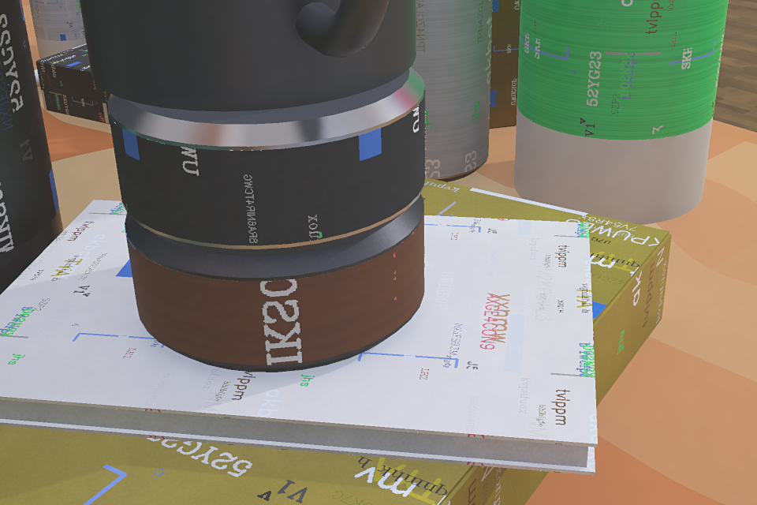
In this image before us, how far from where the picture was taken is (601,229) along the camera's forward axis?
0.367 metres

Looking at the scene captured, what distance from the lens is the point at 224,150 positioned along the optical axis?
24.1 cm

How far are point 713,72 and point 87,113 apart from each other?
0.344 m

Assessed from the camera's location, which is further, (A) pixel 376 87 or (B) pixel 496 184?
(B) pixel 496 184

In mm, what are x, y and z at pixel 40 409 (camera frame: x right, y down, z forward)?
(-89, 41, 270)

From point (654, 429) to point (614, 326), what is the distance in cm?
3.4

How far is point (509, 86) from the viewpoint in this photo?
55.2 centimetres

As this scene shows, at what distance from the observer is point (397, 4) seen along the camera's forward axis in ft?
0.862

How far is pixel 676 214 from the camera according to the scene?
456 millimetres

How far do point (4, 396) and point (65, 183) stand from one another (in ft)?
0.846

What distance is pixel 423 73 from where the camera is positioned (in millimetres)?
467

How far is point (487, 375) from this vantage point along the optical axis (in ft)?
0.888

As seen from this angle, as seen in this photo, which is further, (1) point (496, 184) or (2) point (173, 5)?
(1) point (496, 184)

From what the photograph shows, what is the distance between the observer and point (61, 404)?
0.266m

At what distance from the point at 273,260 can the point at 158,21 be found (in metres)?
0.064

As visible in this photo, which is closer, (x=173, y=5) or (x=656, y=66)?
(x=173, y=5)

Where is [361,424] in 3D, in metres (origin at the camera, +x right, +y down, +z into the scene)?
(-0.004, 0.042, 0.253)
